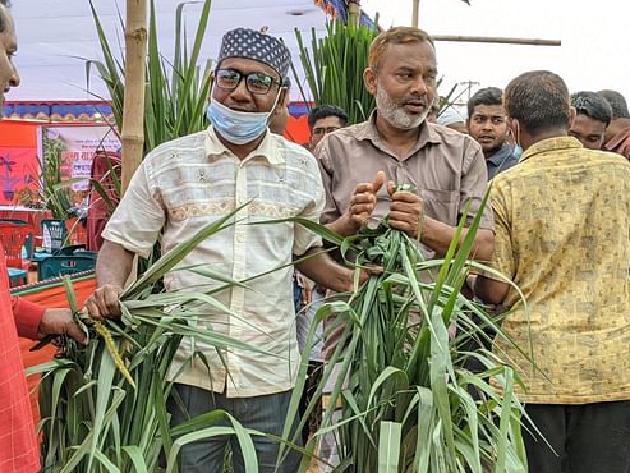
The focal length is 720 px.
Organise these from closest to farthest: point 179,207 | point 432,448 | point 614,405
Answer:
1. point 432,448
2. point 179,207
3. point 614,405

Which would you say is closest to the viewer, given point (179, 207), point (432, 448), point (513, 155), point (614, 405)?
point (432, 448)

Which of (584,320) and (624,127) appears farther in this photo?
(624,127)

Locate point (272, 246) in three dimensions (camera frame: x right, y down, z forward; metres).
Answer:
(-0.10, 0.02, 1.71)

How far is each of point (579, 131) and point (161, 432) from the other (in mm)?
2482

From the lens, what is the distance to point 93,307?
1478 mm

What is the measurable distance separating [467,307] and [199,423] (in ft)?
2.11

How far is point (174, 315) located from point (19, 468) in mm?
403

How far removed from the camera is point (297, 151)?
1810mm

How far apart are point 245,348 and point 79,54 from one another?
7.13 m

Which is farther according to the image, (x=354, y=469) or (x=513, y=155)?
(x=513, y=155)

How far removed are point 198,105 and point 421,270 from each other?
36.4 inches

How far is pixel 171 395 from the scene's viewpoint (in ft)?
5.44

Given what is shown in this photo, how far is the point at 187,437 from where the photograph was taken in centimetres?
135

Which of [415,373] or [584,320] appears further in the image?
[584,320]

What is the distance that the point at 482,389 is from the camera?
4.55 ft

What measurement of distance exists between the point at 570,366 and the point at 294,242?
2.72 feet

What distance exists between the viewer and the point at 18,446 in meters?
1.30

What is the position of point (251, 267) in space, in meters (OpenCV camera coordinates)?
(-0.15, 0.07, 1.67)

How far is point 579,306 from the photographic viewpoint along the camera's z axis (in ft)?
6.36

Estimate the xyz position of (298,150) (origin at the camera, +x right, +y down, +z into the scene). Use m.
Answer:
(-0.04, -0.22, 1.82)

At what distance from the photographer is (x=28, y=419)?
1.34 meters

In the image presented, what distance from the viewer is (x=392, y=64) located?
194 centimetres
